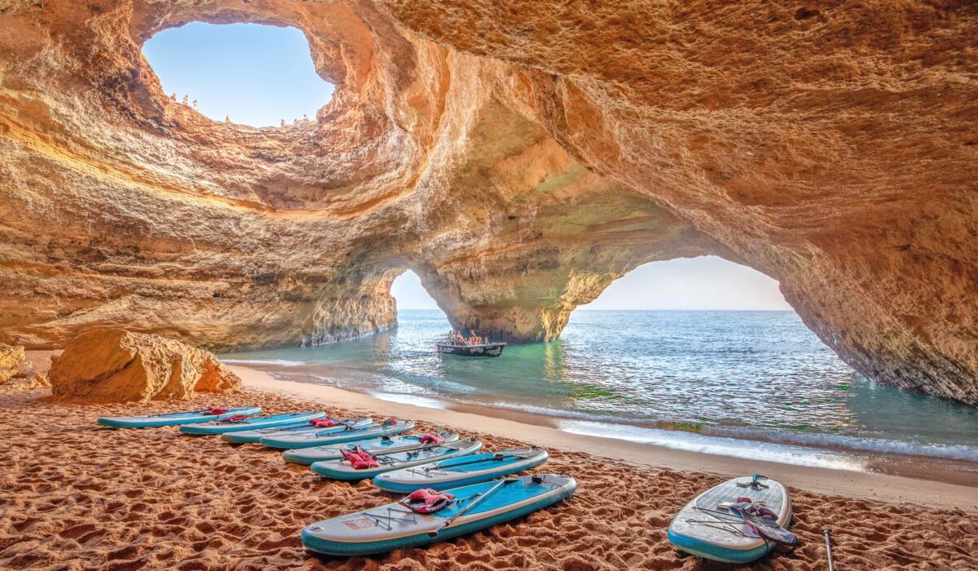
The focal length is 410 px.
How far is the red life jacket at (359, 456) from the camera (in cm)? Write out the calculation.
Endpoints: (342, 457), (376, 457)
Real size ≈ 33.4 cm
Size in the image = 376 - 342 = 34 px
Distance from the camera = focal length · real size / size in the image = 410 · 33.4 / 34 = 402.8 cm
